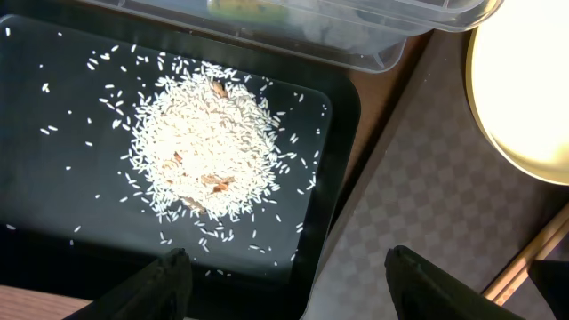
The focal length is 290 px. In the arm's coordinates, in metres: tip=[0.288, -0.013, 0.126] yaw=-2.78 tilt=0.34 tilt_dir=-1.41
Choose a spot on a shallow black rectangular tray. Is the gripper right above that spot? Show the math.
Shallow black rectangular tray: pixel (77, 270)
Spot straight below the gripper: (273, 182)
Gap right in the picture ≈ -0.151 m
Gap up in the picture ≈ -0.068 m
Picture right, in the arm's axes = (cos(yaw), sin(yaw)) = (cos(-2.78), sin(-2.78)) = (-0.935, -0.354)
Picture up, in the arm's axes = (-sin(yaw), cos(yaw)) = (0.354, -0.935)
Move = gap right · picture right + gap up · picture up = -0.151 · (-0.935, -0.354) + (-0.068) · (0.354, -0.935) = (0.117, 0.117) m
New position = tip + move = (0.288, -0.013) + (0.117, 0.117) = (0.405, 0.104) m
Length of the move = √(0.117² + 0.117²) = 0.165 m
Lined up (within 0.02 m)? 0.165 ≥ 0.02, so no
